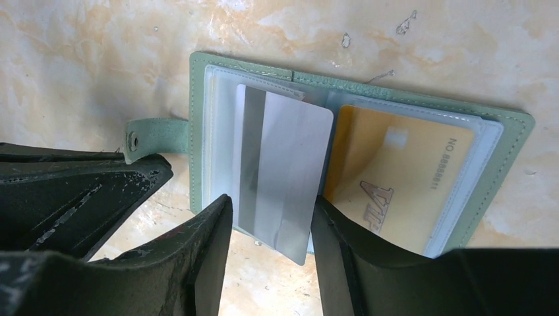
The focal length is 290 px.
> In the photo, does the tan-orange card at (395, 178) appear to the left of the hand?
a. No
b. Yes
a
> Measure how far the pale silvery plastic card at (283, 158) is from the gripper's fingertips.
23 millimeters.
